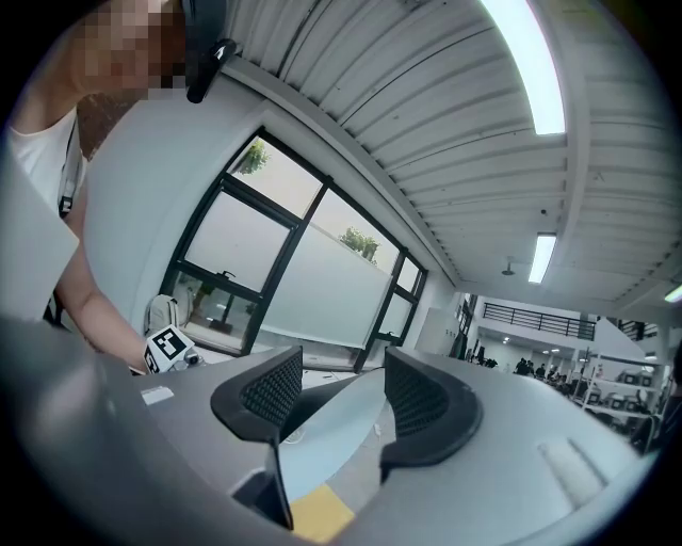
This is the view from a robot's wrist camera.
**Relative to the camera, is the surface at (356, 254) nearer than the surface at (215, 157)? Return a boolean.**
false

**Find the depth of the surface at (471, 225). (in m) A rough figure will do. Just the number.**
1.8

**Is it the case that the surface at (355, 282) is closer to the camera than the surface at (226, 251)? Return a boolean.**
false

**Give the depth of the surface at (433, 338) relative to the camera. (in m) A rough figure will do. Just the number.**
2.4

**what's the real distance the surface at (433, 338) to the surface at (471, 225)
(in m) A rough figure will do. Just the number.**
1.9

**What's the distance between the surface at (356, 254) and the surface at (376, 222), in m? A rough figure will do. Just the number.**
0.6

**Estimate the camera's range to the surface at (376, 222). (in m) A rough figure will do. Just the number.**
2.3

